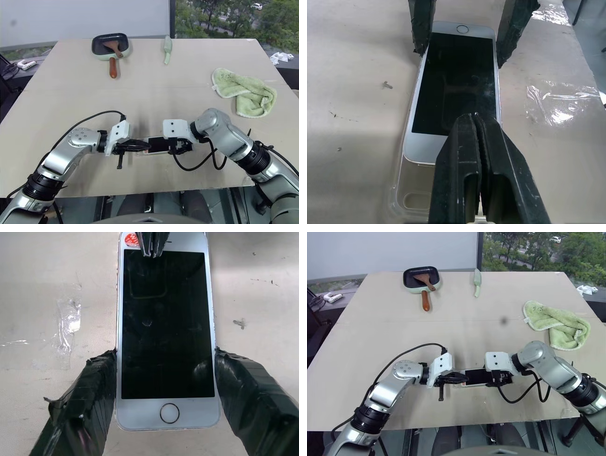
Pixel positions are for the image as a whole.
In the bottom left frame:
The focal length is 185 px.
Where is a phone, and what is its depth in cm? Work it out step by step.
Pixel: (163, 325)
Opposite edges: (116, 331), (214, 331)
Span in pixels = 214 - 116 = 98 px
Physical span ≈ 5.5 cm
Distance from the camera = focal length * physical span / span in pixels = 185 * 5.5 / 98 = 10.4 cm
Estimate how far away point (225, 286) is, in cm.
12.3
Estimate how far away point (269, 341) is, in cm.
12.0
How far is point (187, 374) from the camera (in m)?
0.10
